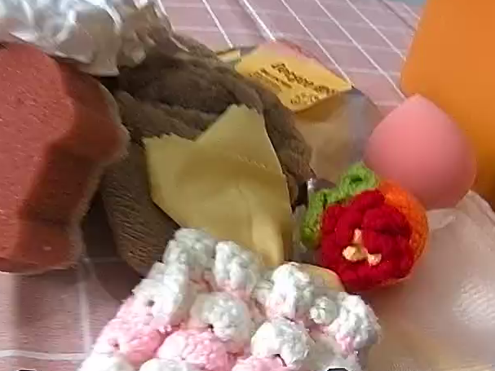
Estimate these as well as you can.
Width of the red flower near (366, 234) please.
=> Somewhere near 3.4 cm.
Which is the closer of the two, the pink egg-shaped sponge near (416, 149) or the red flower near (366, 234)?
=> The red flower is nearer.
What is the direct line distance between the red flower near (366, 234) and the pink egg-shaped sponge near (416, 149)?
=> Straight line: 6.5 cm.
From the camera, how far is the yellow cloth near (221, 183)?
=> It's roughly 21.5 cm from the lens.
